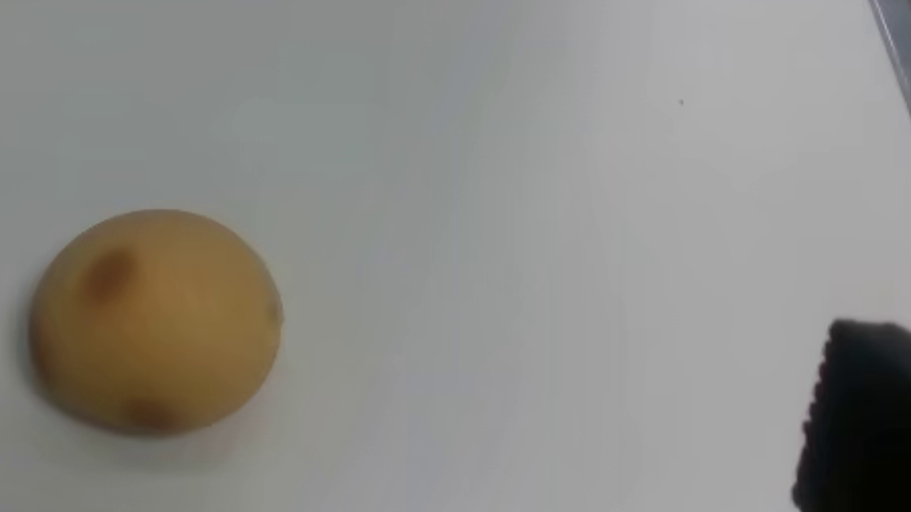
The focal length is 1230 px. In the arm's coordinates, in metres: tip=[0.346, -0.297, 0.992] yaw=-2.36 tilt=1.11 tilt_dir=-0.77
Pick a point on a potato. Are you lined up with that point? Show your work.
Potato: at (157, 317)
Going straight down, the gripper lands: below the image
Offset right in the image ≈ -0.037 m
Offset up in the image ≈ 0.126 m
Image right, in the arm's axes = (cos(yaw), sin(yaw)) = (cos(-2.36), sin(-2.36)) = (-0.710, -0.704)
Image up, in the arm's axes = (-sin(yaw), cos(yaw)) = (0.704, -0.710)
Move = offset right × image right + offset up × image up = -0.037 × (-0.710, -0.704) + 0.126 × (0.704, -0.710) = (0.115, -0.063) m
Target = tip + move = (0.346, -0.297) + (0.115, -0.063) = (0.461, -0.360) m
Distance to move = √(0.115² + (-0.063)²) = 0.131 m
Lined up (within 0.02 m)? 0.131 ≥ 0.02, so no
